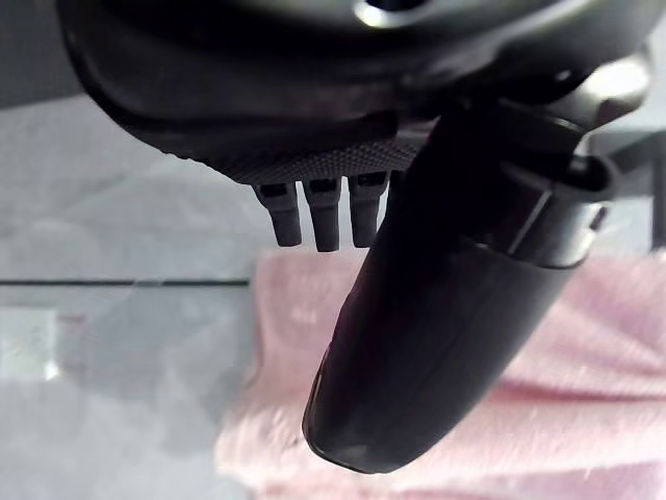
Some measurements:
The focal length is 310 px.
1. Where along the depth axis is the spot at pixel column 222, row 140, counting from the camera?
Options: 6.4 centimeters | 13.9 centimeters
6.4 centimeters
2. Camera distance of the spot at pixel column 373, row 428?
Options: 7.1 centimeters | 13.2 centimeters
7.1 centimeters
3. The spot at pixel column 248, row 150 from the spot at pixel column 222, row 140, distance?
0.6 centimeters.
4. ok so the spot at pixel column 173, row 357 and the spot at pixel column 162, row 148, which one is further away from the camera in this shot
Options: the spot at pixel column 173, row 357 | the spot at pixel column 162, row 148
the spot at pixel column 173, row 357
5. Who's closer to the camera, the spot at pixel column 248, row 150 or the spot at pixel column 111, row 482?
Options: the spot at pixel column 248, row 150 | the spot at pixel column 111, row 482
the spot at pixel column 248, row 150
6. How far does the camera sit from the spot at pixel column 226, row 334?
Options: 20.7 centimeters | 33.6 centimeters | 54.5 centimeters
33.6 centimeters
